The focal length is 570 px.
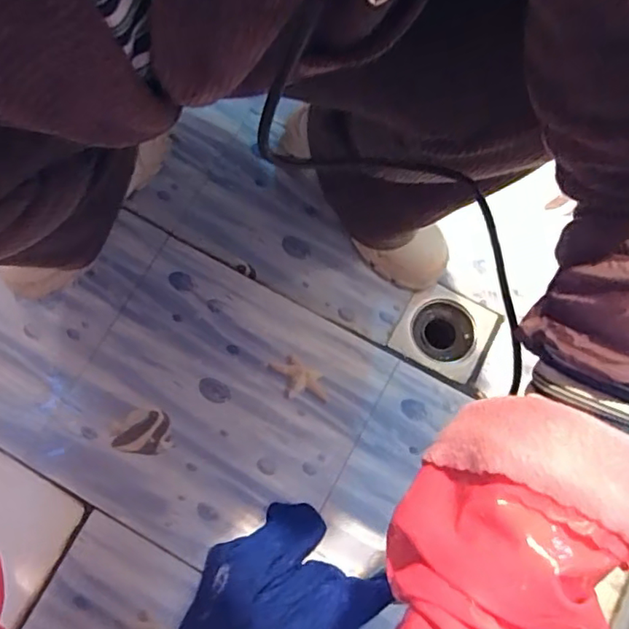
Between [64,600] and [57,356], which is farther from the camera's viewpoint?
[57,356]

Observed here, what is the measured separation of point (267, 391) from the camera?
61.9cm

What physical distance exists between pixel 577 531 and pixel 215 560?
40.6 cm

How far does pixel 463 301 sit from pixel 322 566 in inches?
13.28

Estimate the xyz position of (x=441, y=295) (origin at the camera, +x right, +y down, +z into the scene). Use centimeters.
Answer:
(14.5, -2.1, 68.9)

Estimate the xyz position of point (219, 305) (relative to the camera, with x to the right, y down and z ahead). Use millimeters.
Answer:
(-110, -10, 642)

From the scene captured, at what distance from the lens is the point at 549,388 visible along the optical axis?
0.278 m

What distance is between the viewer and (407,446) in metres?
0.609

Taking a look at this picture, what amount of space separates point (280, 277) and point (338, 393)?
0.494 ft

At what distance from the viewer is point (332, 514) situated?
0.585m

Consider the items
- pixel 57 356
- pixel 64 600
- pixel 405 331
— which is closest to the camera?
pixel 64 600

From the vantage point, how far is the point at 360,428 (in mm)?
616

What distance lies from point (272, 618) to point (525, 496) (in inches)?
14.61

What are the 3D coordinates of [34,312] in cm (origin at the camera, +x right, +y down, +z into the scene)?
(-31.5, -0.3, 61.3)

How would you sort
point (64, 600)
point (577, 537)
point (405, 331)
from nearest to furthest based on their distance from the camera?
point (577, 537)
point (64, 600)
point (405, 331)

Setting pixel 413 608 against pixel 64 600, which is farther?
pixel 64 600

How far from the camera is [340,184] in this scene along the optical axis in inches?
22.59

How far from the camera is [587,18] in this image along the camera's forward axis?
20.7 cm

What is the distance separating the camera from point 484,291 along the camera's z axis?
696mm

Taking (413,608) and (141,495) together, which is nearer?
(413,608)

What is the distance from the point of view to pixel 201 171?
0.690 metres

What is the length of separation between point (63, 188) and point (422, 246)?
395mm

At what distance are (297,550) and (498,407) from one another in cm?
34.1
